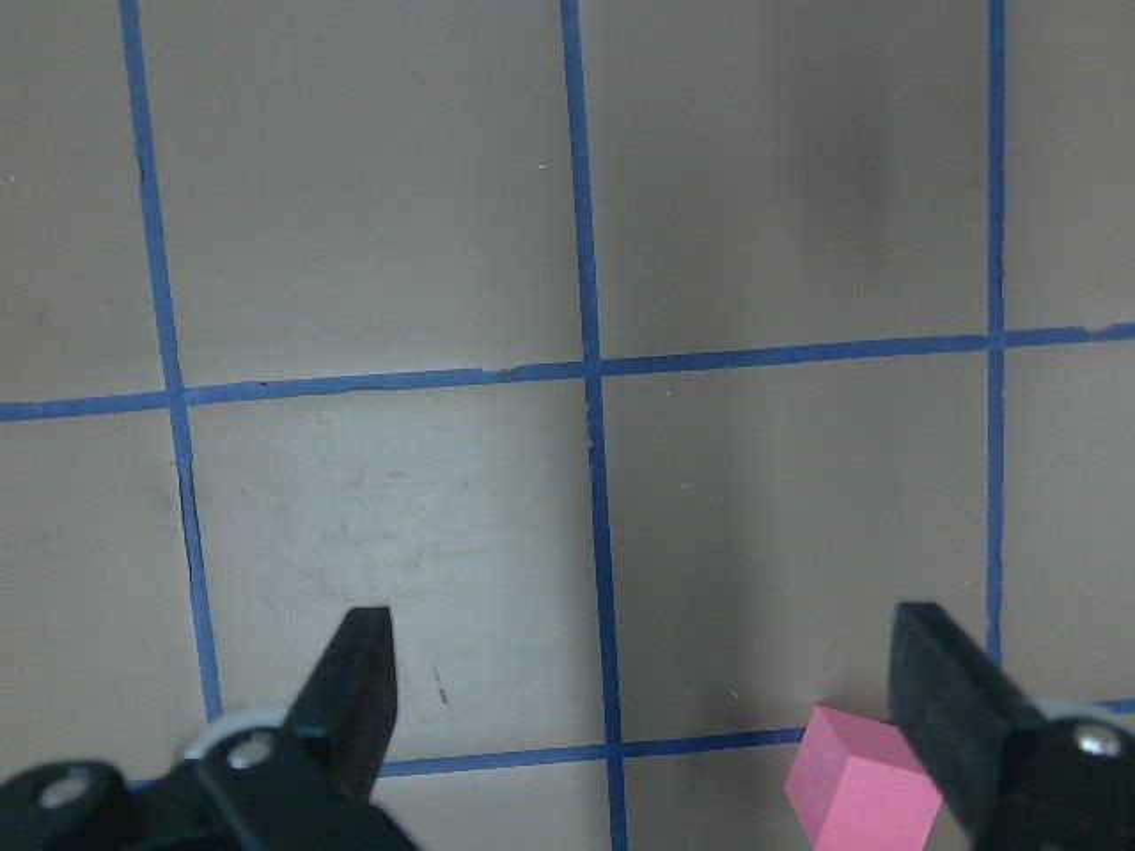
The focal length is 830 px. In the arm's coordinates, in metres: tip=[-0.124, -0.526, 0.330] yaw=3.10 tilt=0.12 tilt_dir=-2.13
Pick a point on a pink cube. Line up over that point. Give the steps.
Pink cube: pixel (862, 789)
Where the gripper would land: (581, 432)
Offset right in the image: about 0.150 m
Offset up in the image: about -0.192 m
Image right, in the arm's axes = (cos(yaw), sin(yaw)) = (cos(3.10), sin(3.10)) = (-0.999, 0.042)
Image up, in the arm's axes = (-sin(yaw), cos(yaw)) = (-0.042, -0.999)
Move = offset right * image right + offset up * image up = 0.150 * (-0.999, 0.042) + (-0.192) * (-0.042, -0.999) = (-0.142, 0.198) m
Goal = tip + move = (-0.124, -0.526) + (-0.142, 0.198) = (-0.266, -0.328) m
Distance to move = sqrt((-0.142)^2 + 0.198^2) = 0.244 m
Lined up before moving (within 0.02 m)? 0.244 >= 0.02, so no
